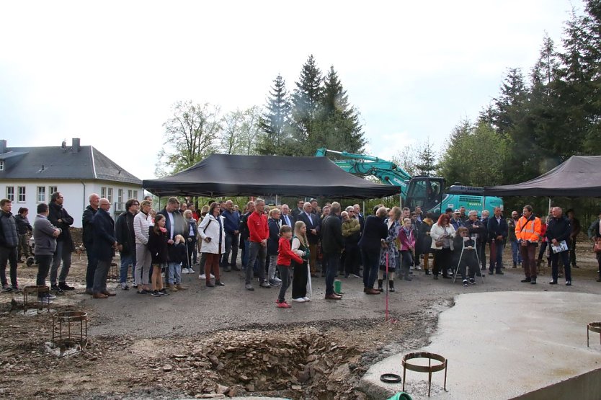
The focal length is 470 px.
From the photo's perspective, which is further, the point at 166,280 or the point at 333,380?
the point at 166,280

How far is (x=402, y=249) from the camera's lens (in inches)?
475

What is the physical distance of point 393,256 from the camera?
10562 millimetres

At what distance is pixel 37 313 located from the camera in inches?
308

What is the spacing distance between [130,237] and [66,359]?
15.1 ft

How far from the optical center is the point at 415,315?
8.08 m

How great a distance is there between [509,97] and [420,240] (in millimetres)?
39502

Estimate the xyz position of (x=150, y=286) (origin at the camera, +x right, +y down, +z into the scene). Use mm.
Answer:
(-3118, 1794, 9797)

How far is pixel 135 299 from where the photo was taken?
29.6ft

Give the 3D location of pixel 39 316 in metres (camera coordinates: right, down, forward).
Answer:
(-4.22, 1.87, 7.62)

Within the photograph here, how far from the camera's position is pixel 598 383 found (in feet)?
17.7

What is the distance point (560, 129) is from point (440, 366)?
2915cm

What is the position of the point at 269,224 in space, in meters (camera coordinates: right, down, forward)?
(-0.69, 0.55, 10.62)

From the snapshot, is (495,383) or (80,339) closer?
(495,383)

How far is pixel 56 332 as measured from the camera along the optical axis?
6.50m

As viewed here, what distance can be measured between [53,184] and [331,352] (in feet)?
151

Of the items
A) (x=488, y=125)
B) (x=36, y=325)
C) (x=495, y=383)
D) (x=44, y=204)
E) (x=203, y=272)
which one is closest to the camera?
(x=495, y=383)

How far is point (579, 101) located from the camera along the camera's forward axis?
27.9 metres

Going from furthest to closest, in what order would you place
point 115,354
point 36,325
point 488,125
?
point 488,125 → point 36,325 → point 115,354

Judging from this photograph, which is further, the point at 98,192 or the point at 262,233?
the point at 98,192

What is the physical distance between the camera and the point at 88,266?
962 centimetres

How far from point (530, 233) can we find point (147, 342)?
32.3 ft

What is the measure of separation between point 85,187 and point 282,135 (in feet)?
64.9
